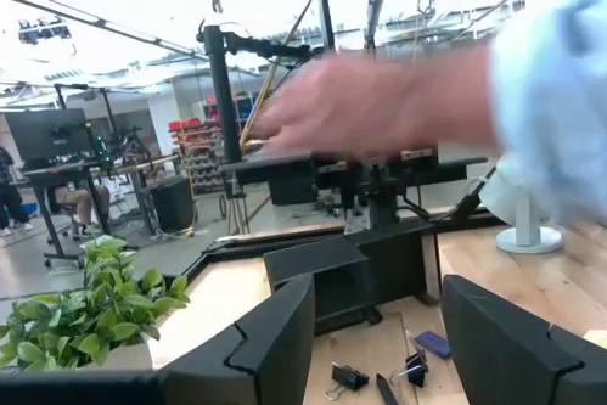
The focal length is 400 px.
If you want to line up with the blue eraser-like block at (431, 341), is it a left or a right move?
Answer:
right
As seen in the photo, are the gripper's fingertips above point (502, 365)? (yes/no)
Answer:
yes
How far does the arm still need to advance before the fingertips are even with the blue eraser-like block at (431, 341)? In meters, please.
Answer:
about 0.265 m
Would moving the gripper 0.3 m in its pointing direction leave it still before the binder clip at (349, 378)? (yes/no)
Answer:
no
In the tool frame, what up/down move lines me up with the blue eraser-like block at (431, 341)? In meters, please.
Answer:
0.214 m down
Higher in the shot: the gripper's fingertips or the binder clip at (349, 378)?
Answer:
the gripper's fingertips
